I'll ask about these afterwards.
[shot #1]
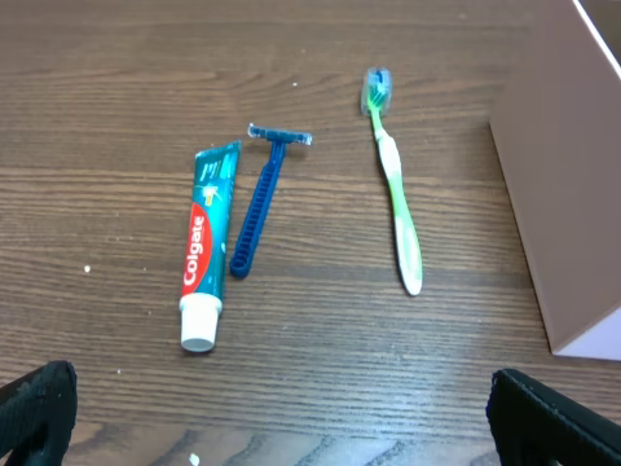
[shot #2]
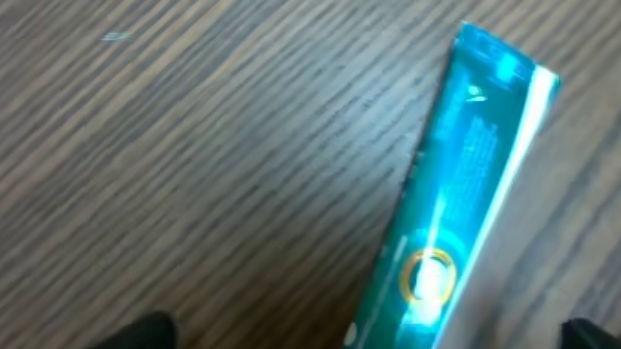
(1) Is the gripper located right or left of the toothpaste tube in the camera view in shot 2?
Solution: left
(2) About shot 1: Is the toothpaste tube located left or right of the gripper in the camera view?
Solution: left
